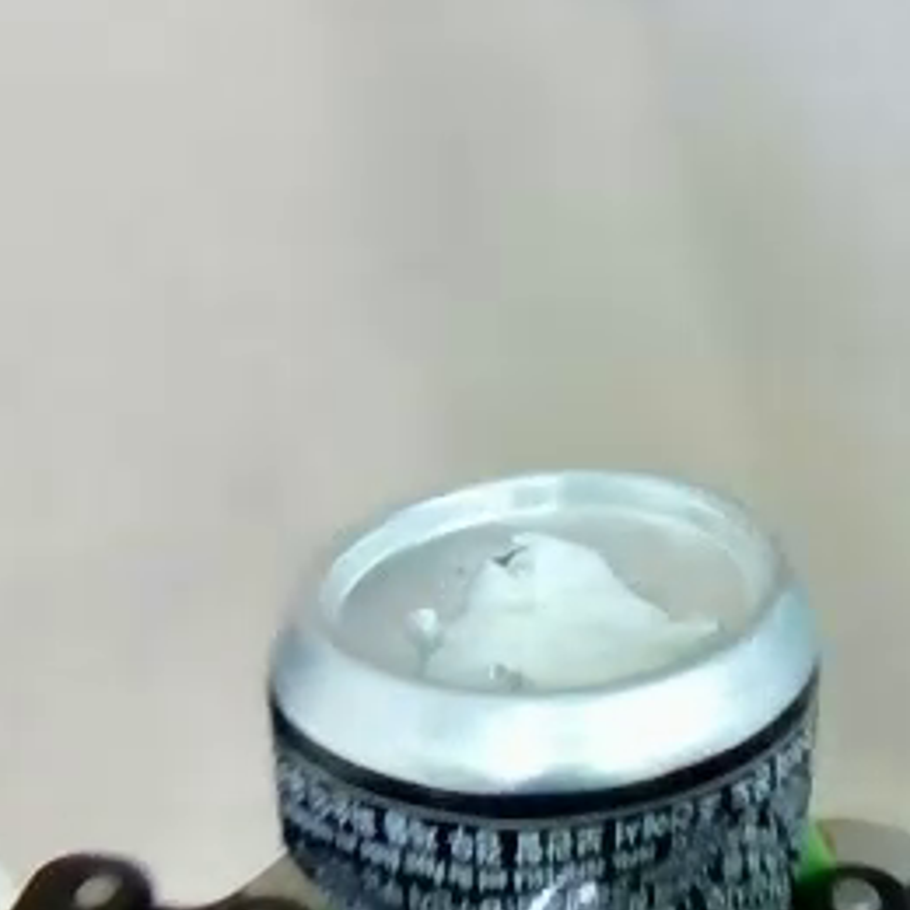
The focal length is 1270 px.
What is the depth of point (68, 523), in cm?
27.2
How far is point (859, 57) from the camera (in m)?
0.233
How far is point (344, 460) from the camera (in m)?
0.264
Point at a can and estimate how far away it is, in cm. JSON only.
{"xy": [544, 677], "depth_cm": 10.4}
